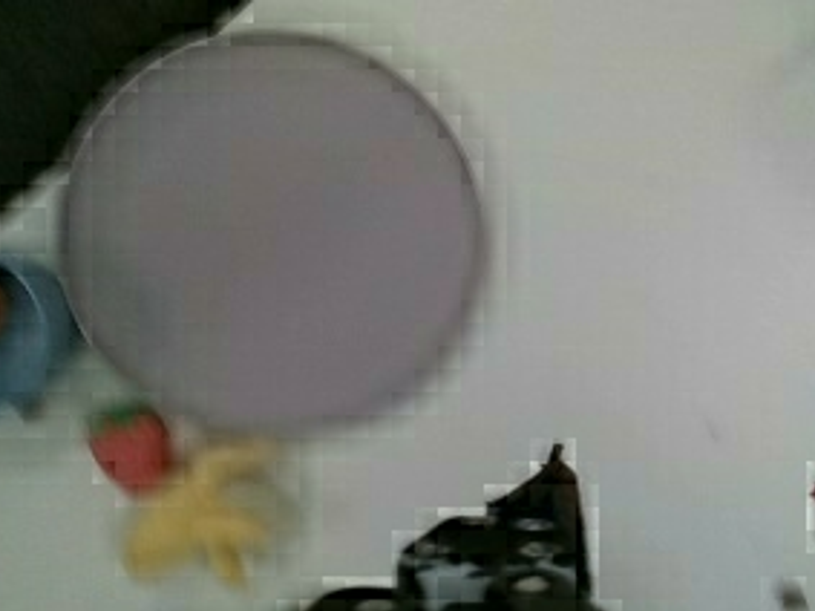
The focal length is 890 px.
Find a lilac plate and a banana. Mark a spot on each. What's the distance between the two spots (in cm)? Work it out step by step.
Lilac plate: at (266, 229), depth ≈ 51.7 cm
Banana: at (203, 511), depth ≈ 52.7 cm
Gap in the image plane ≈ 17.1 cm
Depth gap = 52.7 - 51.7 = 1.0 cm
Straight-line distance = sqrt(gap in the image plane^2 + depth gap^2) = sqrt(17.1^2 + 1.0^2) = 17.1 cm
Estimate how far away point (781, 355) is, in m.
0.550
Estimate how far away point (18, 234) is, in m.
0.523
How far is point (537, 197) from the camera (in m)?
0.554
